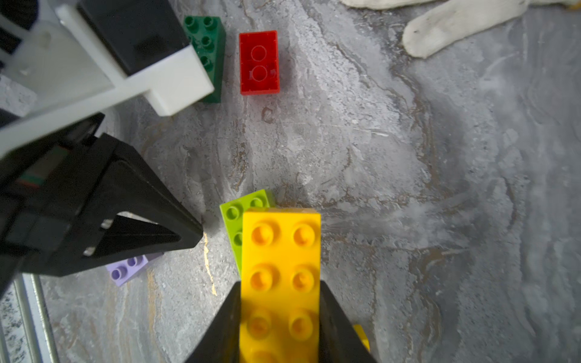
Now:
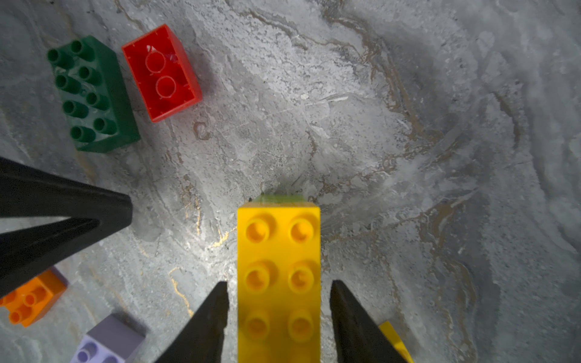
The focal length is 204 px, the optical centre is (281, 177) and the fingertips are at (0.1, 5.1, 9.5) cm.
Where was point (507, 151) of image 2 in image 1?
[501, 228]
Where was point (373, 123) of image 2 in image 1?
[401, 163]
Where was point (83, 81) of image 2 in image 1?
[201, 46]
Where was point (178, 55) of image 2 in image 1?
[276, 55]
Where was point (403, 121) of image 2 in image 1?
[425, 171]
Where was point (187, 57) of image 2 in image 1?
[279, 58]
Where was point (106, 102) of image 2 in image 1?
[211, 66]
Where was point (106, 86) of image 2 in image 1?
[215, 56]
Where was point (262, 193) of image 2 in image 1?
[296, 181]
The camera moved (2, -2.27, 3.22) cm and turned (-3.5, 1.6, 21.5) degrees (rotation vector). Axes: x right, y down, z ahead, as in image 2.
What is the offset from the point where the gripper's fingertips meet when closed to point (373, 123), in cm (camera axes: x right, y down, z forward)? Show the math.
Match in image 1: (401, 163)
Lens distortion: small, but non-square pixels can throw off triangulation
Depth ≈ 14.6 cm
Right of the camera ≈ 6.6 cm
Down from the camera ≈ -3.6 cm
From the fingertips = (right, down, depth) - fingertips = (6.6, -3.6, 14.6) - (0.1, 5.1, 9.5) = (6.5, -8.7, 5.1) cm
Between the fingers? no
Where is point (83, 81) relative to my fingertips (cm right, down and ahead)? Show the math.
Match in image 1: (201, 46)
Lens distortion: small, but non-square pixels can throw off triangulation
Depth ≈ 13.0 cm
Right of the camera ≈ -12.7 cm
Down from the camera ≈ -5.7 cm
From the fingertips = (right, down, depth) - fingertips = (-12.7, -5.7, 13.0) - (0.1, 5.1, 9.5) = (-12.8, -10.8, 3.5) cm
Between the fingers? no
